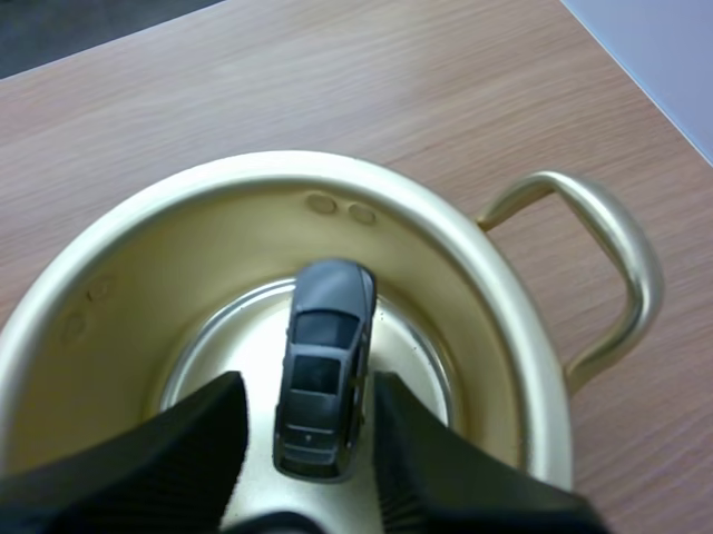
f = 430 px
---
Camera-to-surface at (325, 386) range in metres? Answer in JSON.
{"value_m": 0.113}
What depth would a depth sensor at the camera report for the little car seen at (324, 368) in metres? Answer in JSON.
{"value_m": 0.113}
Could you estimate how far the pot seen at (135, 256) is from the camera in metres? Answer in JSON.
{"value_m": 0.149}
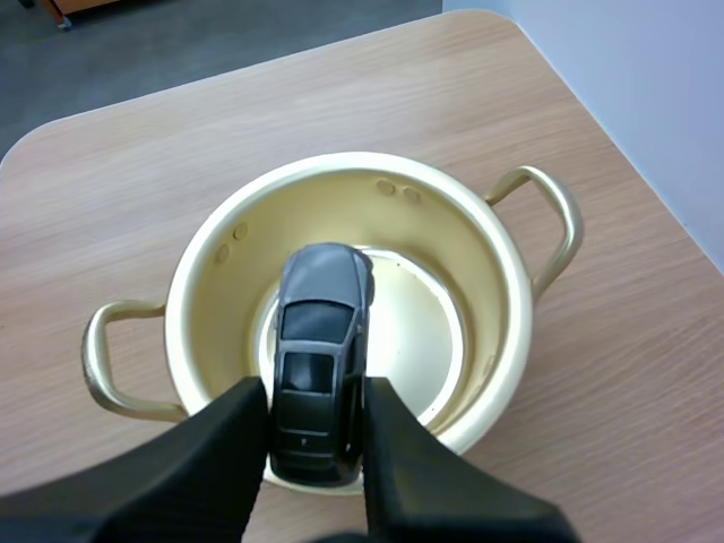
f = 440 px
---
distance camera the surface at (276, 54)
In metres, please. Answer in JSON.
{"value_m": 1.514}
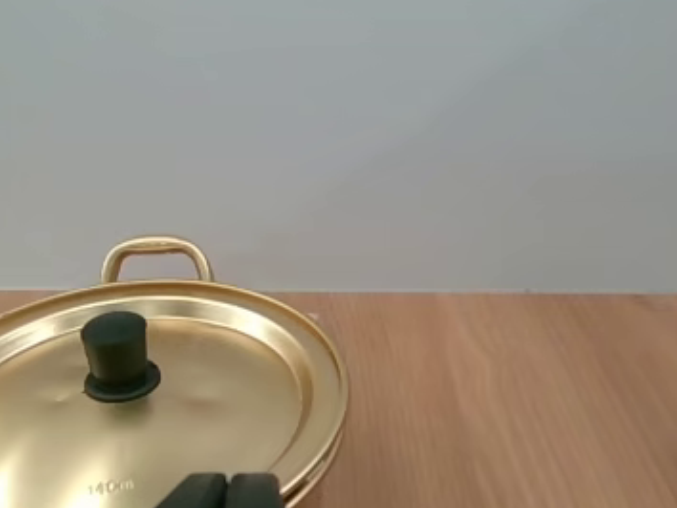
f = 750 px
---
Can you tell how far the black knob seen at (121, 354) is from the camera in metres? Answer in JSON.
{"value_m": 0.252}
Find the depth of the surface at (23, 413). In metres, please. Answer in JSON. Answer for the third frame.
{"value_m": 0.257}
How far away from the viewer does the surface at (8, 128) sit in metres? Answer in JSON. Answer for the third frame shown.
{"value_m": 0.457}
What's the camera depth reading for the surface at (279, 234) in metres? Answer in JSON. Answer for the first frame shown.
{"value_m": 0.168}
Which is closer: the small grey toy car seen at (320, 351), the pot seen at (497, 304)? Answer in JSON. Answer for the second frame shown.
{"value": "small grey toy car"}
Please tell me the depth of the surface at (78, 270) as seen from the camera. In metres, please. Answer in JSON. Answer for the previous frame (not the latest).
{"value_m": 0.299}
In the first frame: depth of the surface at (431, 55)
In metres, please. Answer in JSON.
{"value_m": 0.253}
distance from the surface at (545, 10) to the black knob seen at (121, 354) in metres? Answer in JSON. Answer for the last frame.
{"value_m": 0.310}
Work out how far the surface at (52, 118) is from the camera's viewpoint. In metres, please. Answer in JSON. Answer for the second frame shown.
{"value_m": 1.447}
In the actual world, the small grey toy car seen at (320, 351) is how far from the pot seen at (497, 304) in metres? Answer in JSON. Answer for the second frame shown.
{"value_m": 0.116}
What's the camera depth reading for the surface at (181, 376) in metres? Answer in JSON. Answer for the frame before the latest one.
{"value_m": 0.188}
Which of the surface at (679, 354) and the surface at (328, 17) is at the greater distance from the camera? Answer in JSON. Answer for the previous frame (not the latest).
{"value": "surface at (328, 17)"}
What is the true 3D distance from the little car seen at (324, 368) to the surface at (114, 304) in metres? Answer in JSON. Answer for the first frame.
{"value_m": 0.088}
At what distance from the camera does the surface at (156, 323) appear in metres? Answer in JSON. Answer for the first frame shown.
{"value_m": 0.171}
